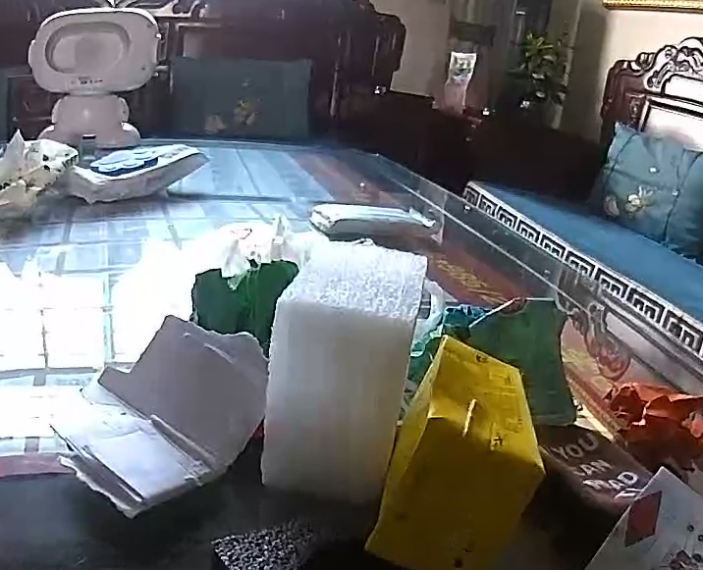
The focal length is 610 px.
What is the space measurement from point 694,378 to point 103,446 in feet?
1.44

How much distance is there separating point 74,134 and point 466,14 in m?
1.80

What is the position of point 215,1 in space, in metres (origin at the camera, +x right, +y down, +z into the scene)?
(-0.490, -1.127, 2.123)

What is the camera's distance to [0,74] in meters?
1.83

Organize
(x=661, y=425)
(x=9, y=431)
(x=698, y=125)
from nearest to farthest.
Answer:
(x=9, y=431), (x=661, y=425), (x=698, y=125)

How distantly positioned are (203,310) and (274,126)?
2.01m

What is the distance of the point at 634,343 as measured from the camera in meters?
0.48

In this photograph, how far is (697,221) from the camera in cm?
144.9

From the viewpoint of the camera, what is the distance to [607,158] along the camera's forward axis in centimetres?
181.3

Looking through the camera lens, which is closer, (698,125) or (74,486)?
(74,486)

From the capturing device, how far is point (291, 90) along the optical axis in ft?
7.18

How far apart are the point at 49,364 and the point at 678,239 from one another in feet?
5.24

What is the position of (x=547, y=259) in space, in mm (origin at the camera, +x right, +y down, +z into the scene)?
(231, -38, 696)

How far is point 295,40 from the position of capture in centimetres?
221.3

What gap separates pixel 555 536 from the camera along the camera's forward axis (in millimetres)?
227

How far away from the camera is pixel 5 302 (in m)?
0.37

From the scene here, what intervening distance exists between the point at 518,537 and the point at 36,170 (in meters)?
0.59

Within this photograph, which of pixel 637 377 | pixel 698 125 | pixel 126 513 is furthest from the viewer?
pixel 698 125

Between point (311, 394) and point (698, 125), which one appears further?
point (698, 125)

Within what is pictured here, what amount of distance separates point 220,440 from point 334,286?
0.07m

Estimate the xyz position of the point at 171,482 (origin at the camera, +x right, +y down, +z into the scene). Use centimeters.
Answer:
(-6.5, 6.9, 20.0)

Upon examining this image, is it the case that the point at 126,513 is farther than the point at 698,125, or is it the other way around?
the point at 698,125

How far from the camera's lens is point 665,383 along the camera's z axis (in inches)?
16.17
